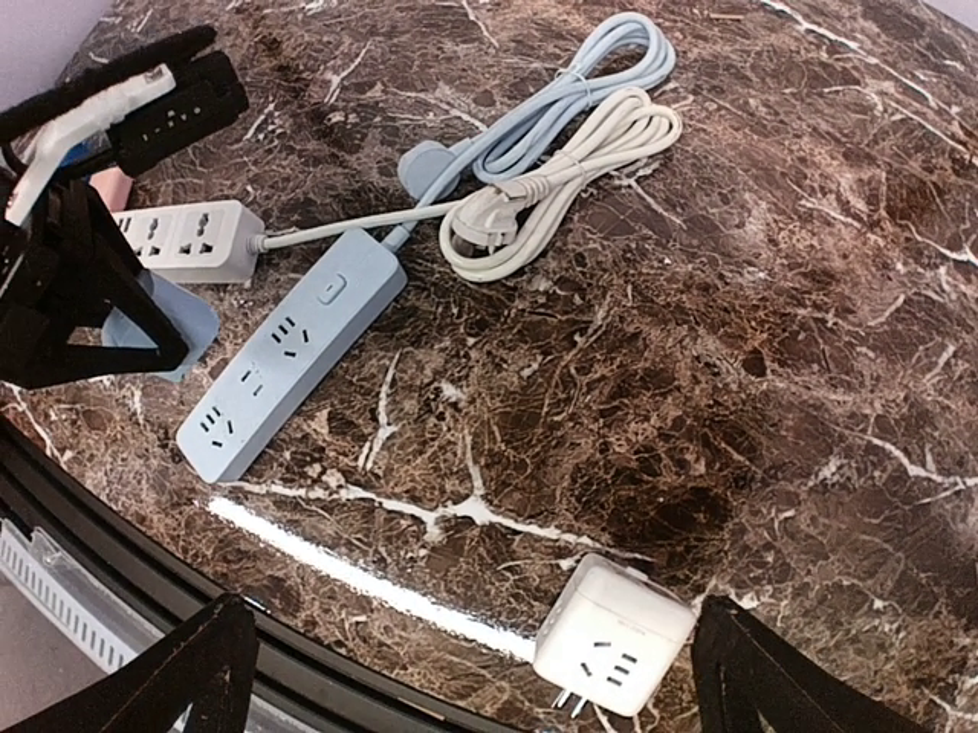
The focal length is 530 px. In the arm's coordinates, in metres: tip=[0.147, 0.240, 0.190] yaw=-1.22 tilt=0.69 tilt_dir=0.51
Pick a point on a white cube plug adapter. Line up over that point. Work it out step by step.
White cube plug adapter: pixel (613, 634)
Going straight down, the gripper lands at: (522, 542)
Offset right in the picture ≈ 0.043 m
Offset up in the picture ≈ -0.037 m
Picture right, in the arm's axes = (cos(yaw), sin(yaw)) = (cos(-1.22), sin(-1.22)) = (0.344, -0.939)
Picture up, in the arm's axes = (-sin(yaw), cos(yaw)) = (0.939, 0.344)
Move = offset right · picture right + offset up · picture up = 0.043 · (0.344, -0.939) + (-0.037) · (0.939, 0.344) = (-0.020, -0.053) m
Goal = tip + move = (0.147, 0.240) + (-0.020, -0.053) = (0.127, 0.187) m
Length of the move = √((-0.020)² + (-0.053)²) = 0.057 m
Lined up before moving (within 0.02 m)? 0.057 ≥ 0.02, so no
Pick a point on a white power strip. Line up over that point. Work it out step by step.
White power strip: pixel (191, 243)
Going straight down, the gripper lands at: (522, 542)
Offset right in the picture ≈ -0.210 m
Offset up in the picture ≈ 0.182 m
Picture right, in the arm's axes = (cos(yaw), sin(yaw)) = (cos(-1.22), sin(-1.22)) = (0.344, -0.939)
Picture up, in the arm's axes = (-sin(yaw), cos(yaw)) = (0.939, 0.344)
Move = offset right · picture right + offset up · picture up = -0.210 · (0.344, -0.939) + 0.182 · (0.939, 0.344) = (0.099, 0.260) m
Goal = tip + move = (0.147, 0.240) + (0.099, 0.260) = (0.246, 0.500) m
Length of the move = √(0.099² + 0.260²) = 0.278 m
Lined up before moving (within 0.02 m)? 0.278 ≥ 0.02, so no
